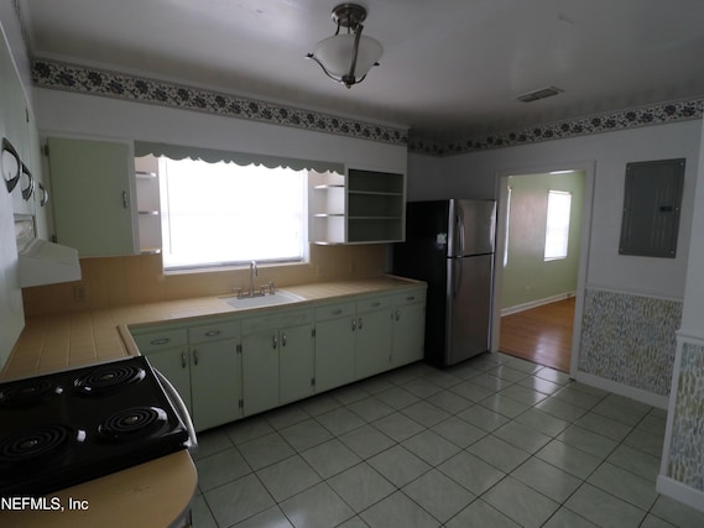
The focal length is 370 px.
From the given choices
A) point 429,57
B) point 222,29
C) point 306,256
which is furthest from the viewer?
point 306,256

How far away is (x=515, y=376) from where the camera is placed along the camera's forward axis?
3713 millimetres

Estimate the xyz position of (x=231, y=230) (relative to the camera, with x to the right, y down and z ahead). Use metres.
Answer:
(-1.04, -0.29, 3.17)

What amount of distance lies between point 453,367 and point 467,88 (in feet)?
8.81

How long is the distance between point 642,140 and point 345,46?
2.92 metres

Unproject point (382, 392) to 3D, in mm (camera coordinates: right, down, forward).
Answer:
(282, 1174, 3347)

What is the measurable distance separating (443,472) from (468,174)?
10.9ft

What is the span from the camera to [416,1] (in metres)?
1.65

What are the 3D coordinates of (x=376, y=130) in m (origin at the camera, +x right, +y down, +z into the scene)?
(0.25, -1.36, 3.73)

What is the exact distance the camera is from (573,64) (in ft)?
7.69

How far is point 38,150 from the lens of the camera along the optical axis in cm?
197

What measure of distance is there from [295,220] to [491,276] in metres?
2.30

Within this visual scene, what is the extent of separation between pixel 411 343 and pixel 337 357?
0.96 metres

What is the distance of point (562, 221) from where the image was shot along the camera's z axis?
263 inches

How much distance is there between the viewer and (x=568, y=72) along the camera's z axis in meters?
2.47

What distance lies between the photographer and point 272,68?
2.43 meters

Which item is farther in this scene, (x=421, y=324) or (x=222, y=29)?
(x=421, y=324)

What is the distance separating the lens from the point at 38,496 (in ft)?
2.72

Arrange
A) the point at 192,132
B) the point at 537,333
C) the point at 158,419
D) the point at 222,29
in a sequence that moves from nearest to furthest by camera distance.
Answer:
1. the point at 158,419
2. the point at 222,29
3. the point at 192,132
4. the point at 537,333

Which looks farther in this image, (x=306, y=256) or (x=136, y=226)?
(x=306, y=256)

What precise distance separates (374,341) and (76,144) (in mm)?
2707

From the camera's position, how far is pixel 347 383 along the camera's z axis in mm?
3363

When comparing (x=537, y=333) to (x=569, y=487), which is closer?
(x=569, y=487)
